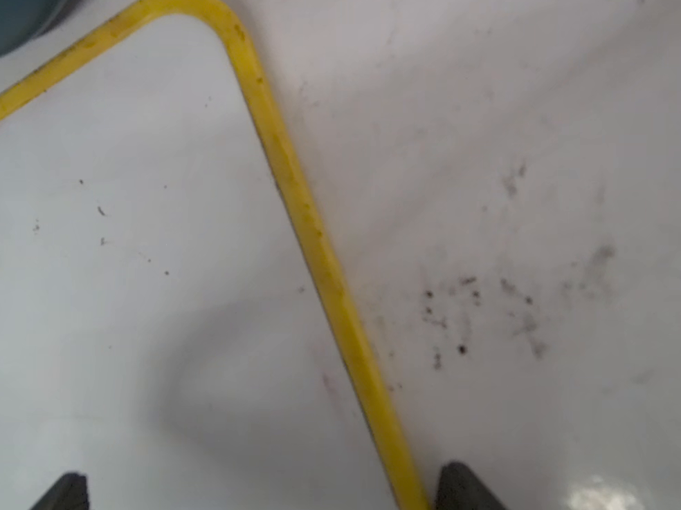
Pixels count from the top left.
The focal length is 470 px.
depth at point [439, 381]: 10 cm.
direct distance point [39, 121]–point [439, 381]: 11 cm.
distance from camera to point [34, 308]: 11 cm.
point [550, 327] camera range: 10 cm.
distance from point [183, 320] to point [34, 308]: 4 cm.
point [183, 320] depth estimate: 11 cm.
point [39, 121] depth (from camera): 11 cm.
